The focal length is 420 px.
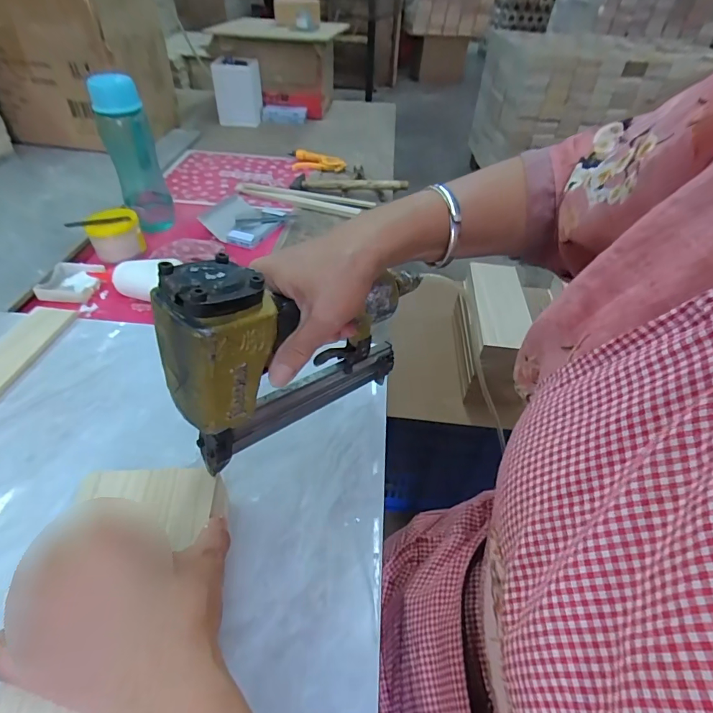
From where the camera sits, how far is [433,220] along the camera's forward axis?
0.984 ft

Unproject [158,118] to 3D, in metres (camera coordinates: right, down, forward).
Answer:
(-0.485, -0.582, 1.030)

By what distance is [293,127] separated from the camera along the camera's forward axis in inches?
49.76

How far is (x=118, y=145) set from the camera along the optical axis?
2.216ft

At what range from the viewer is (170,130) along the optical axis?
1.077m

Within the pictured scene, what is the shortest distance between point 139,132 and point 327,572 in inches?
28.01

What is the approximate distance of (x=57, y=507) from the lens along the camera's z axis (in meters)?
0.374

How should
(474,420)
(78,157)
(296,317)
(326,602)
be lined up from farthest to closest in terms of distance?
1. (78,157)
2. (474,420)
3. (326,602)
4. (296,317)

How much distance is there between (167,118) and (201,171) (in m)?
0.243

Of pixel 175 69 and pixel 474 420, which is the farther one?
pixel 175 69

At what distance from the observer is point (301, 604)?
1.080 feet

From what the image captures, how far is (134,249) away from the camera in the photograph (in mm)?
682

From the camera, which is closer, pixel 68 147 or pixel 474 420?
pixel 474 420

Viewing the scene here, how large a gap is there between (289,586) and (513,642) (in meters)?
0.213

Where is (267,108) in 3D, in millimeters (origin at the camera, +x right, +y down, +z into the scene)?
(-259, -724, 1225)

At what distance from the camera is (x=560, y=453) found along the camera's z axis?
191mm

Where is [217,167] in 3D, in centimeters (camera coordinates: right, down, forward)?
(-32.7, -44.5, 98.8)

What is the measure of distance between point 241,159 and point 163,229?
357 millimetres

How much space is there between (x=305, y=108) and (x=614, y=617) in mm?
1421

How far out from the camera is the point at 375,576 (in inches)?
13.67

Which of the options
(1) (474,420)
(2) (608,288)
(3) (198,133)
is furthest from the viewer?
(3) (198,133)

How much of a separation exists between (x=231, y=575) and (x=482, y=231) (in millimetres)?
339

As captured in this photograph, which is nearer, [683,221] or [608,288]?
[683,221]
